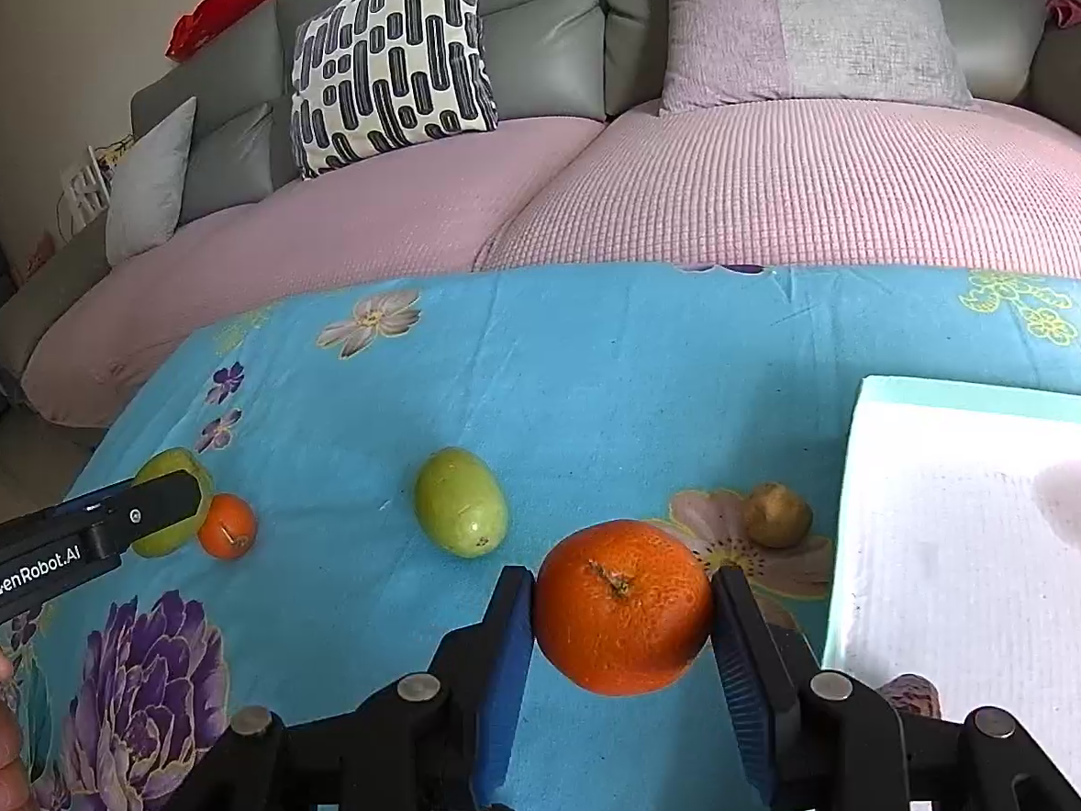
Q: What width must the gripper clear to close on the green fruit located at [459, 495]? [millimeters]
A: 36 millimeters.
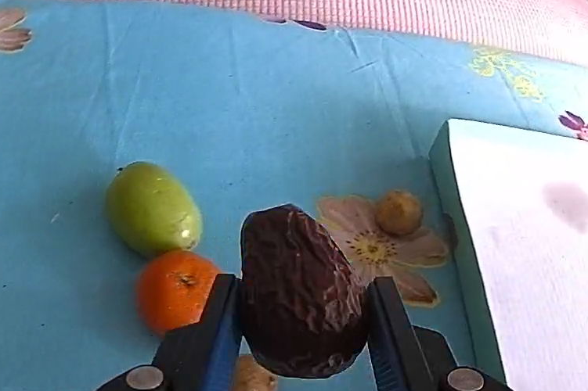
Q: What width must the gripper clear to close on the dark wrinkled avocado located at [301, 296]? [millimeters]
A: 30 millimeters.
